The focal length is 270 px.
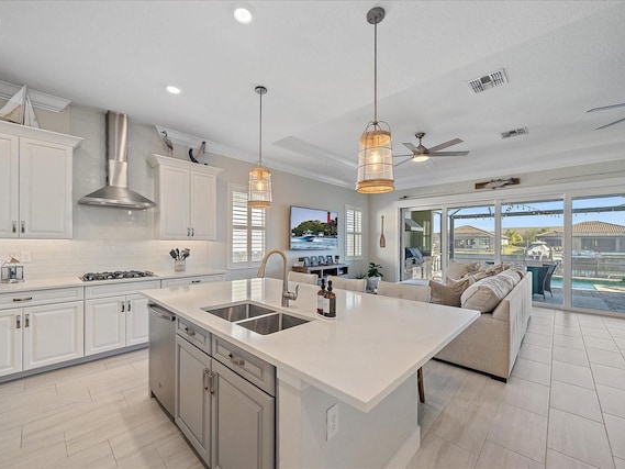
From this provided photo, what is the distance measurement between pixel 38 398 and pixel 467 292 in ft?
13.3

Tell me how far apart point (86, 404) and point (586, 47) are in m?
5.18

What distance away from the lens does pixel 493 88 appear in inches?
119

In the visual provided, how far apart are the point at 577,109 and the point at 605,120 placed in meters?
0.79

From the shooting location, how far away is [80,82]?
2.75 meters

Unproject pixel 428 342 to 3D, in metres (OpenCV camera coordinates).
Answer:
(0.54, 0.50, 1.28)

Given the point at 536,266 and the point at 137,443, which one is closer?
the point at 137,443

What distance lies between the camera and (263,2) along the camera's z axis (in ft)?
5.94

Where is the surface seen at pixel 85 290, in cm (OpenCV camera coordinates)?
(-239, 59, 286)

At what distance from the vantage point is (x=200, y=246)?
4342mm

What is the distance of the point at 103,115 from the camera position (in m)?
3.43

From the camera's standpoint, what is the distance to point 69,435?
6.22ft

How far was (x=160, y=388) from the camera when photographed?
212 centimetres

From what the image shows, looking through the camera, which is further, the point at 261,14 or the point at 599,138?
the point at 599,138

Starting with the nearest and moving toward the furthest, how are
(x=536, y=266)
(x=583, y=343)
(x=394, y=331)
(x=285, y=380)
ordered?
1. (x=285, y=380)
2. (x=394, y=331)
3. (x=583, y=343)
4. (x=536, y=266)

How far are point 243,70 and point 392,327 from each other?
2.53m

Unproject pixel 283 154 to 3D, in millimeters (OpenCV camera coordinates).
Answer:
(-526, -1474, 5035)

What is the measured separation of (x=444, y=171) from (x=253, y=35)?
5566 mm

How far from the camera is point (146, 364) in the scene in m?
2.97

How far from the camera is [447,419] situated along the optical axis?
2104mm

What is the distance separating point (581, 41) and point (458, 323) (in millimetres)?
2637

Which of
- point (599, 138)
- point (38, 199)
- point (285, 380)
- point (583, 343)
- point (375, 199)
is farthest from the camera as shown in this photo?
point (375, 199)

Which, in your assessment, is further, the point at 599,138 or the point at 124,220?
the point at 599,138
